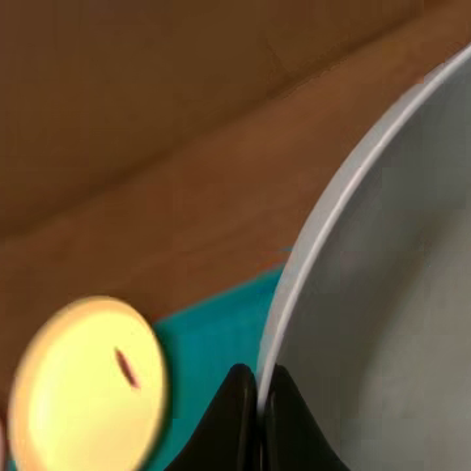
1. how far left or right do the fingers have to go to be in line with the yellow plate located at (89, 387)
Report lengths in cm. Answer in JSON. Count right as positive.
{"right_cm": -17.2}
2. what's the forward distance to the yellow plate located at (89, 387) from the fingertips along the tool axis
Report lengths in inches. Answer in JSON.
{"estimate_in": 9.7}
